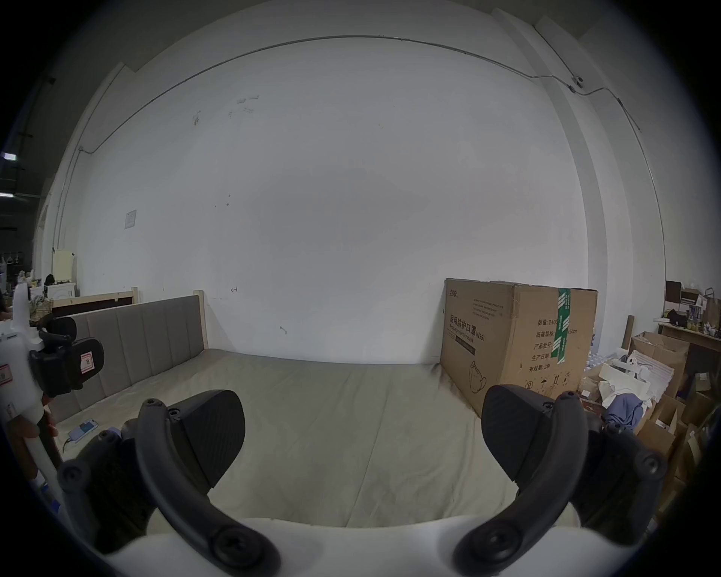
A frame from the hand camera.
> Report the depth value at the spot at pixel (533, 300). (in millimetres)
537 millimetres
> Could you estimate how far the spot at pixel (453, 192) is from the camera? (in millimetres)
1108 millimetres
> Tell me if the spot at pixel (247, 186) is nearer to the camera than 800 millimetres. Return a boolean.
false
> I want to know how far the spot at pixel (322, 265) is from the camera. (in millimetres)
1158 millimetres
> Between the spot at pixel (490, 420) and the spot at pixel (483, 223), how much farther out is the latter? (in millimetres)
1044 millimetres
